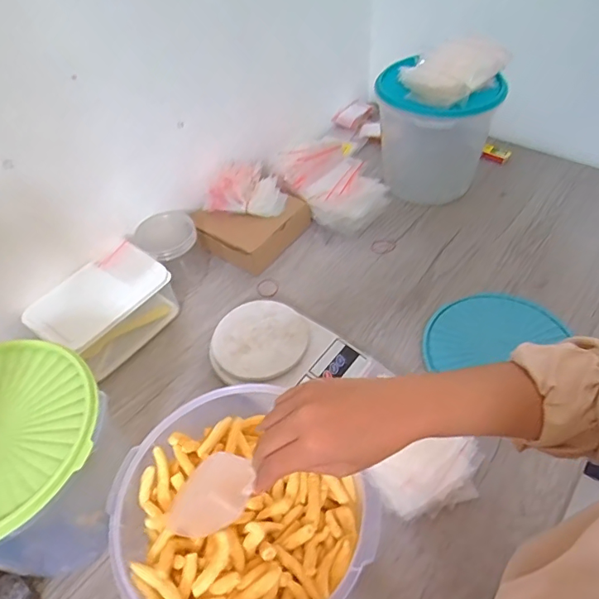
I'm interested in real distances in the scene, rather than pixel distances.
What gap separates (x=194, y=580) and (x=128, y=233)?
0.551 meters

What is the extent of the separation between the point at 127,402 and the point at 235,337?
0.175 metres

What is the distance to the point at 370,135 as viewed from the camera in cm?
105.3

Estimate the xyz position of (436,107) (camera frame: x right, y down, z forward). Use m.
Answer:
(0.221, -0.309, 0.762)

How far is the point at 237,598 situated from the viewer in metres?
0.345

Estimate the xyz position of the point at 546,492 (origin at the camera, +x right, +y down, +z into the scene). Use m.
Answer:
(0.286, 0.223, 0.546)

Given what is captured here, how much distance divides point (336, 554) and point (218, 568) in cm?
9.0

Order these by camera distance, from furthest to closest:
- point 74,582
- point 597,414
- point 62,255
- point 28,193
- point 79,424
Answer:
point 62,255 > point 28,193 > point 74,582 > point 79,424 > point 597,414

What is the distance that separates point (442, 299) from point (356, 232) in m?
0.189

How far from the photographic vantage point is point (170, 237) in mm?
785

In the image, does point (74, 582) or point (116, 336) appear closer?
point (74, 582)

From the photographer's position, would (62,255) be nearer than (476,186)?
Yes

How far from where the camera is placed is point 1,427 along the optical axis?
458mm

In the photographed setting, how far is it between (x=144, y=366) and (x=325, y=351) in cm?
27.2

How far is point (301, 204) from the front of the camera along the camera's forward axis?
0.854 m

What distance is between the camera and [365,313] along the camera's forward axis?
750mm

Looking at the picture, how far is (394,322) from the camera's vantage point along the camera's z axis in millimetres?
744

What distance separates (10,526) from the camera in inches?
15.17

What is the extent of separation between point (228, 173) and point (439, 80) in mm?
382

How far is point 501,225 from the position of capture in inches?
34.12

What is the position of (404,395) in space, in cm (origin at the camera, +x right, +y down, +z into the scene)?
(7.3, 6.7, 33.1)

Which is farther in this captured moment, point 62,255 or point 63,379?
point 62,255

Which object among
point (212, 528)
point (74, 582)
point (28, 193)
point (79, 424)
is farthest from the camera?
point (28, 193)
